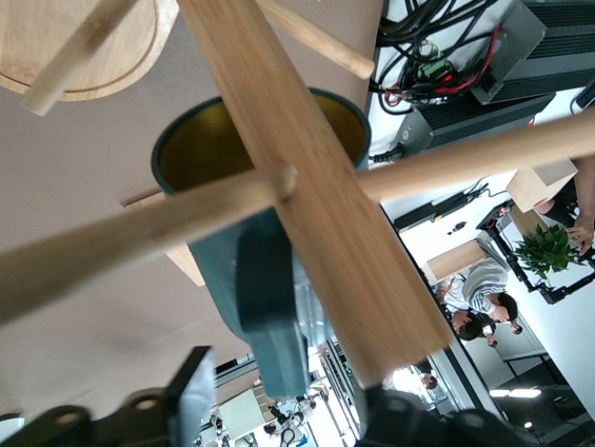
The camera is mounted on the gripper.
Does point (82, 117) lie farther from the camera than the thin peg at (125, 245)? Reply YES or NO.
YES.
Depth-wise, the central post at (316, 191) or point (52, 353): which comes first?
central post at (316, 191)
Which is the more distant of point (584, 3) and point (74, 93)?
point (584, 3)
Estimate the camera's range to point (420, 51). Give it in cm.
48.9
Please report the distance between the lens and point (460, 199). Give it in cm.
110.5
